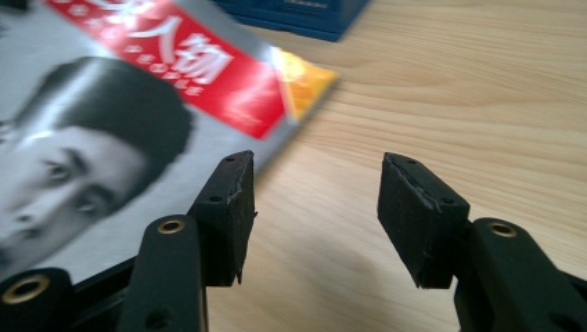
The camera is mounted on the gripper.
Looking at the spot at (310,119) and the spot at (89,298), the camera sits closer to the spot at (89,298).
In camera coordinates, the spot at (111,220) has a depth of 14.5 cm.
In this image, the depth of the spot at (285,144) is roughly 16.6 cm.
The camera is separated from the spot at (247,278) by 12.4 cm.
The spot at (155,191) sits 15.2 cm from the camera.
From where the picture was taken, the spot at (247,303) is about 11.8 cm away.
